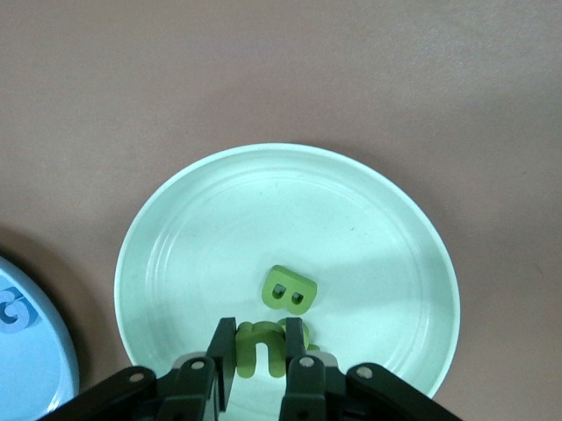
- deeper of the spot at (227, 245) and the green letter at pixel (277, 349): The spot at (227, 245).
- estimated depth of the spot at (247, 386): 23.2 centimetres.
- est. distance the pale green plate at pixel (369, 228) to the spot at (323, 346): 8.3 centimetres.
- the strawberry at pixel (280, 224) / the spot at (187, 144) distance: No strawberry in view.
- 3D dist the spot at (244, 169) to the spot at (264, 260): 5.8 centimetres.
